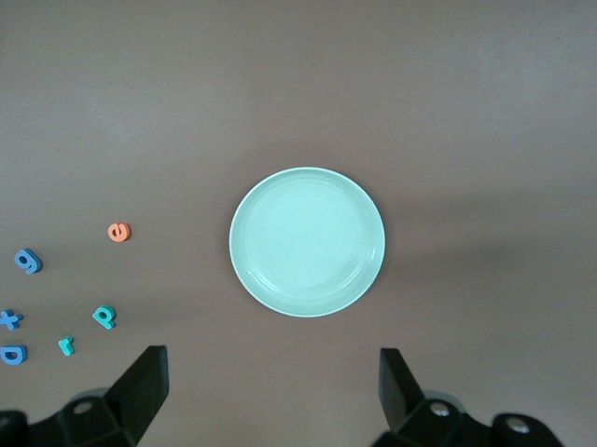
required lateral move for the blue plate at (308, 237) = right
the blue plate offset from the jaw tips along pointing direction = 320 mm
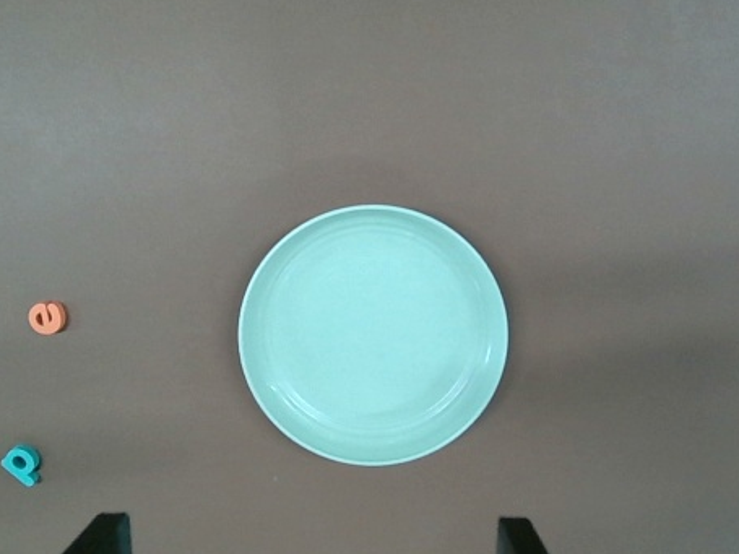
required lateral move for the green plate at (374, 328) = right
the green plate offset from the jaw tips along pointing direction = 323 mm
